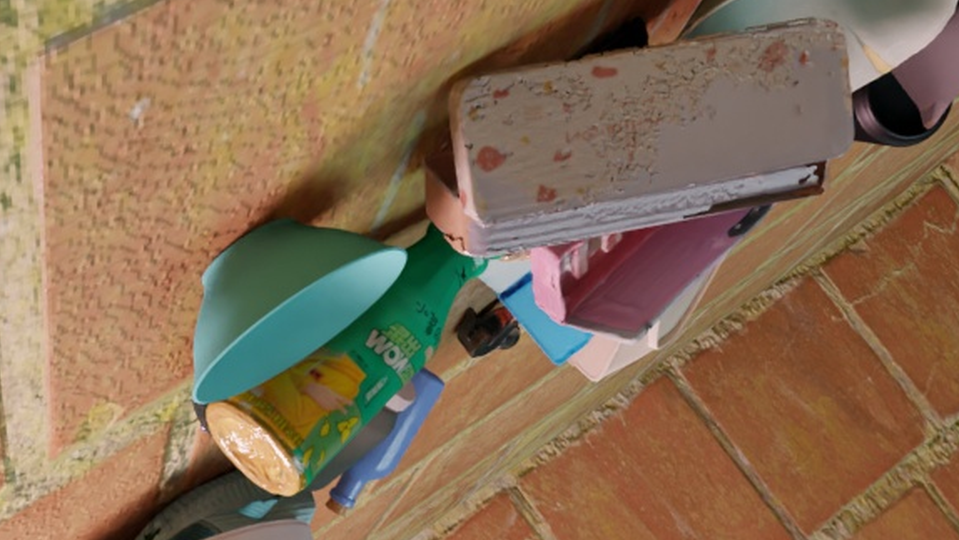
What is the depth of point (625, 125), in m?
0.75
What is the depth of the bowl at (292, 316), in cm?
73.4
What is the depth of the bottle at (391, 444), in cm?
120.2
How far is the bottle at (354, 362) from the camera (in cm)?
84.9
